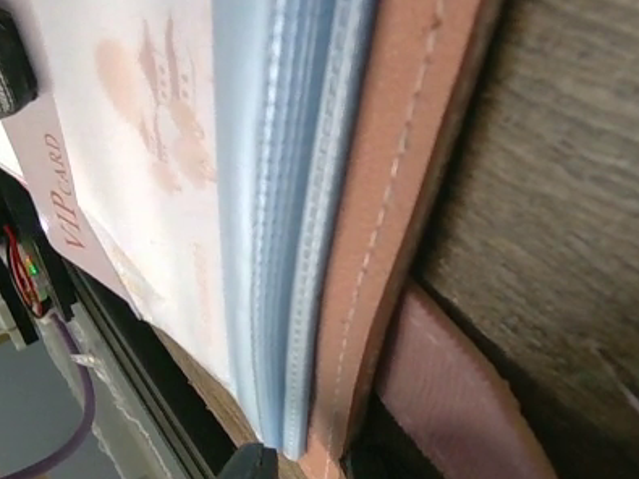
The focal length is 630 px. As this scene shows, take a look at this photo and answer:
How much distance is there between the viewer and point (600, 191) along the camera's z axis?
4.5 cm

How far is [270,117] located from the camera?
0.061 metres

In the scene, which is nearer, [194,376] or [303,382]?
[303,382]

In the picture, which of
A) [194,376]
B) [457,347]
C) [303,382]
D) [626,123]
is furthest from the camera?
[194,376]

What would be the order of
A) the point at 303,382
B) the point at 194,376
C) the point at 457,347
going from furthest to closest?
the point at 194,376 → the point at 303,382 → the point at 457,347

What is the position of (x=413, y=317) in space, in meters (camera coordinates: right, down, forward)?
(0.010, 0.008, 0.067)

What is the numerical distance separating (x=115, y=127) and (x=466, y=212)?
5.8cm

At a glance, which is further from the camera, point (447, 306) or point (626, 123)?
point (447, 306)

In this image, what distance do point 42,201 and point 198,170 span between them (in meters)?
0.066

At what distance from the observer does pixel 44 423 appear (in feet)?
11.214

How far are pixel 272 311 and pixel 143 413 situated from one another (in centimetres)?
23.6

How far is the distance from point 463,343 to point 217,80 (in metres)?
0.037

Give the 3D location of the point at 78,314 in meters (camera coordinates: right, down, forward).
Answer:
(-0.137, 0.043, 0.353)

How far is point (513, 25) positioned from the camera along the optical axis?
4.5cm

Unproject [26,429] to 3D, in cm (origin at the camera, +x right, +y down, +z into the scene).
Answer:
(-161.9, 105.1, 340.9)

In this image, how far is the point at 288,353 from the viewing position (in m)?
0.084

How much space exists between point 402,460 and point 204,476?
169 mm

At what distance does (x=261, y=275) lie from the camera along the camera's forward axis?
75 mm

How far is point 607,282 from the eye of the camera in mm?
47

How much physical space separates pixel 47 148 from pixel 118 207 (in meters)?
0.020

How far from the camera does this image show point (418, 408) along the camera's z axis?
0.238 feet

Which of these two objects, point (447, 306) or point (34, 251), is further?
point (34, 251)

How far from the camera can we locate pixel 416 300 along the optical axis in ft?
0.215
